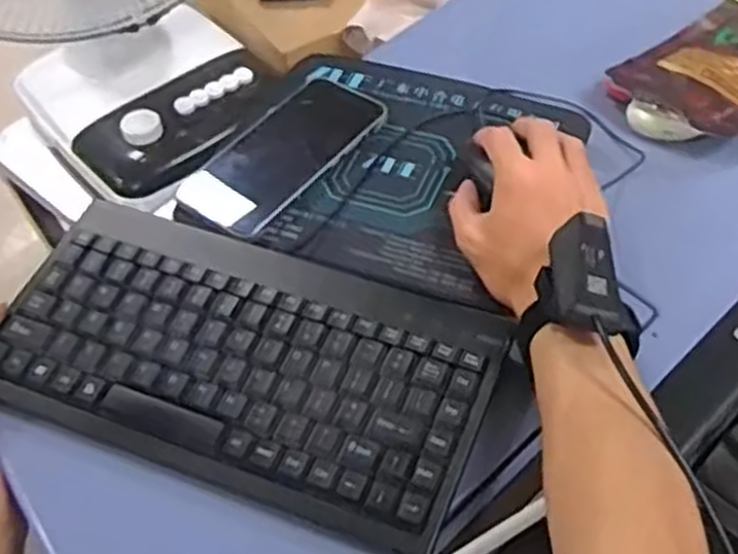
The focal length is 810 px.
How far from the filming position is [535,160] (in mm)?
494

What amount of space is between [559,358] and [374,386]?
0.106 m

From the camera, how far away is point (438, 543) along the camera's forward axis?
421 millimetres

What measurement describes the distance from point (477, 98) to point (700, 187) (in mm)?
181

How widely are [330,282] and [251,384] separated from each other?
7.7 centimetres

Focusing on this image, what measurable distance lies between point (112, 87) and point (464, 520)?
2.586 ft

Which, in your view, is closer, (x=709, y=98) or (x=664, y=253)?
(x=664, y=253)

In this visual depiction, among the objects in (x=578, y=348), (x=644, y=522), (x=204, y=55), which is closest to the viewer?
(x=644, y=522)

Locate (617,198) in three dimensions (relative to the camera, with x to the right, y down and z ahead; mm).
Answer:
(175, -56, 562)

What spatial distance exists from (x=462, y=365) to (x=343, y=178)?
0.191 m

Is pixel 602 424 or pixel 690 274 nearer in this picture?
pixel 602 424

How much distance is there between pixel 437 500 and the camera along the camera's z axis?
0.418 metres

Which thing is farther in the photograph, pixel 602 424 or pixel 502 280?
pixel 502 280

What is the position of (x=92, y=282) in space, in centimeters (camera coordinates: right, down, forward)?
(-17.0, 0.3, 51.6)

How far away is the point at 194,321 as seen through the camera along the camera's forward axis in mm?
493

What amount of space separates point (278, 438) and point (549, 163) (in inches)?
9.00

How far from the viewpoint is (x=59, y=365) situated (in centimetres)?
48.5

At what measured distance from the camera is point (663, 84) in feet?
2.028

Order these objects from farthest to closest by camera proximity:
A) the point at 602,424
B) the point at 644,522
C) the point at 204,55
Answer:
the point at 204,55
the point at 602,424
the point at 644,522

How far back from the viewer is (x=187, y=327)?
49.1cm

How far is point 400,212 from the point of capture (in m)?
0.569

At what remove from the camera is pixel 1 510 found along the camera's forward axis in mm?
479

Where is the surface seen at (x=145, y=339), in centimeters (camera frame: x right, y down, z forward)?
(-13.0, 3.6, 48.8)
